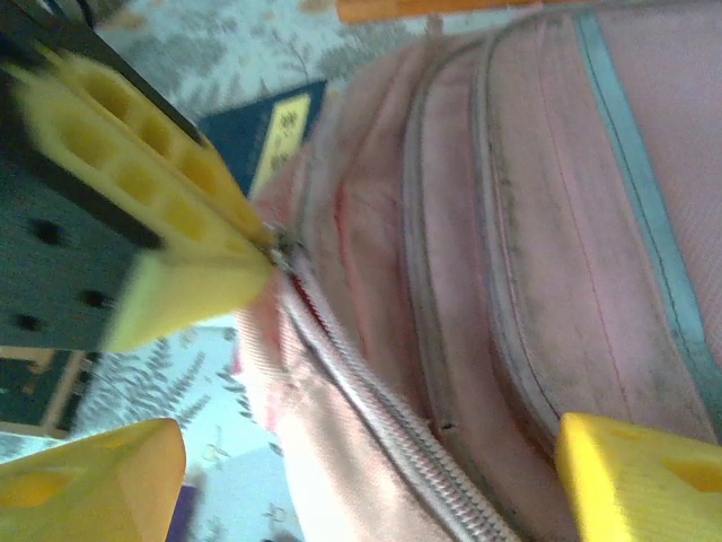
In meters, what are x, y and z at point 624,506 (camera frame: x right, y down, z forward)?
(0.042, 0.038, 0.070)

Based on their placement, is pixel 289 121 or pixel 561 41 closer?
pixel 561 41

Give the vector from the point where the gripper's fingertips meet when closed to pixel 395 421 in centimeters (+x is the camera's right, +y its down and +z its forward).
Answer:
(0.6, 0.0, 1.1)

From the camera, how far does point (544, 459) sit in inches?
4.85

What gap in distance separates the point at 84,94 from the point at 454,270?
0.373 ft

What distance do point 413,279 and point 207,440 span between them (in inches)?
6.23

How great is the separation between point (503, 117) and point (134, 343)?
0.504ft

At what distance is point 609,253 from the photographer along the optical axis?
0.144 meters

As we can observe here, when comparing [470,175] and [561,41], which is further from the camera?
[561,41]

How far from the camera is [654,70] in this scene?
0.182 meters

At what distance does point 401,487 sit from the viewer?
0.334 feet

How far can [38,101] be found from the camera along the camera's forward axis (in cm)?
7.9

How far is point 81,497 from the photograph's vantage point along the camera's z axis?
0.204 feet

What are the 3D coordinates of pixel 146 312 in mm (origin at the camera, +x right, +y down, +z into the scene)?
(-46, 9, 93)

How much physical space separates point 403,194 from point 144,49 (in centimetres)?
45.3

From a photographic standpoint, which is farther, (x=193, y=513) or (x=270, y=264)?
(x=193, y=513)

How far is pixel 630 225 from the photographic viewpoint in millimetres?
147

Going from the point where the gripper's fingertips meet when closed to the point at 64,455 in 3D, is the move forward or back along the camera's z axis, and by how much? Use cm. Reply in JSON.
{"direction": "back", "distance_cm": 2.0}

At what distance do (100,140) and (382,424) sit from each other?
86 mm

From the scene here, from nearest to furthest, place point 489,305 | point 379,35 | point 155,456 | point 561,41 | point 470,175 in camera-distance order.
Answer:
point 155,456
point 489,305
point 470,175
point 561,41
point 379,35

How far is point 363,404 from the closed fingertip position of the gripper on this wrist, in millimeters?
15

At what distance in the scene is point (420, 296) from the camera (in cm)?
15.0

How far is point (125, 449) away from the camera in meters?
0.076

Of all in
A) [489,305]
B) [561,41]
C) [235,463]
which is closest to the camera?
[489,305]

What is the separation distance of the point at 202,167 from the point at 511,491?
0.119 meters

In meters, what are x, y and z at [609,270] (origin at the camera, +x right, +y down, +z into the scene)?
(0.079, 0.000, 0.141)

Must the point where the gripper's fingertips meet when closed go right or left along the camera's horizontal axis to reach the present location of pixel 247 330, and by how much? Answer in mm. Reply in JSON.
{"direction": "left", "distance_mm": 34}
